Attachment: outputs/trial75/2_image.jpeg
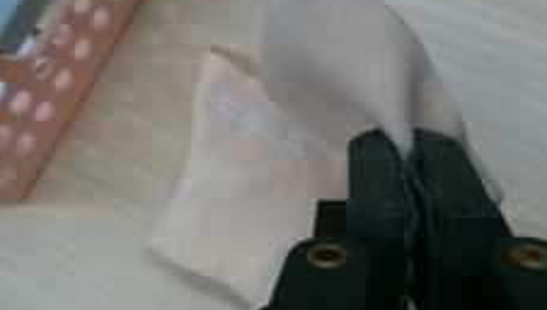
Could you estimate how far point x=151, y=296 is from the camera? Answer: about 235 mm
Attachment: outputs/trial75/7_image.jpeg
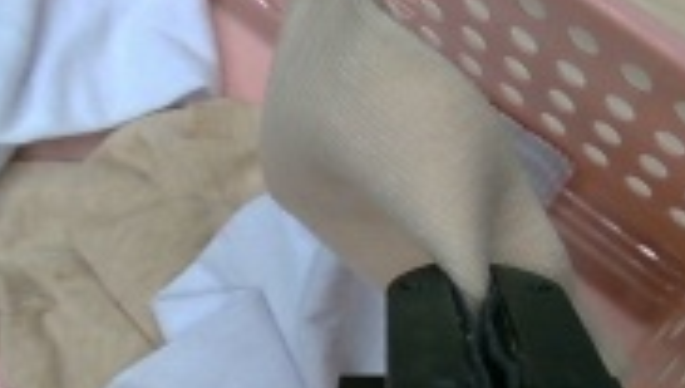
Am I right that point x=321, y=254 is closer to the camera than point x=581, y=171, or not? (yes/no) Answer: yes
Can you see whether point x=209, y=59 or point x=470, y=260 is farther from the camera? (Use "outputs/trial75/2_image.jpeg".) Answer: point x=209, y=59
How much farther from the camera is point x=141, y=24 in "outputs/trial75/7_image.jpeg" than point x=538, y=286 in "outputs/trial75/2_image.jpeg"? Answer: 214 mm
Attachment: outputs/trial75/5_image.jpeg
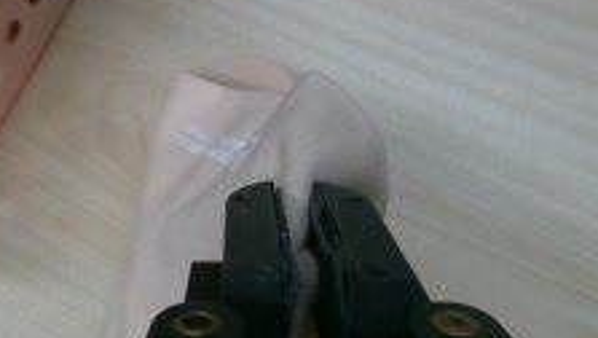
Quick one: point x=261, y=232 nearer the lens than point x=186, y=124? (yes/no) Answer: yes
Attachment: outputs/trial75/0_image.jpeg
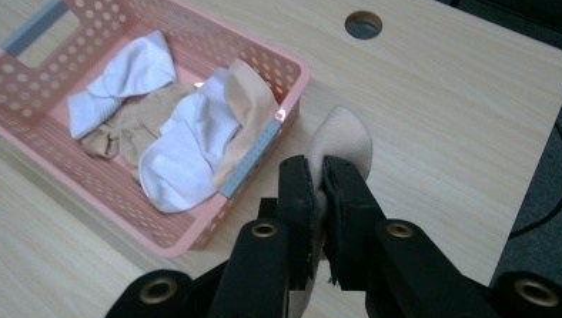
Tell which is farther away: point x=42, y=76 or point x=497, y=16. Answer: point x=497, y=16
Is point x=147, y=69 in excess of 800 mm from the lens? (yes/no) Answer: no
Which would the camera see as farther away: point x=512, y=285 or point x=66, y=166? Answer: point x=66, y=166
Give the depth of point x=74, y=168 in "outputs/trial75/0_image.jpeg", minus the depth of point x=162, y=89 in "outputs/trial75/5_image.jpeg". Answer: 116 mm
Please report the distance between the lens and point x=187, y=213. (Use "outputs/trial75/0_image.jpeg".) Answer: about 333 mm
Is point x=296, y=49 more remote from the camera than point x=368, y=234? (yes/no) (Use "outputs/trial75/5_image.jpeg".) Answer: yes
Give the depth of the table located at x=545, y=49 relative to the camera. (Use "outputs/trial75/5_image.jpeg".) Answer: about 199 mm
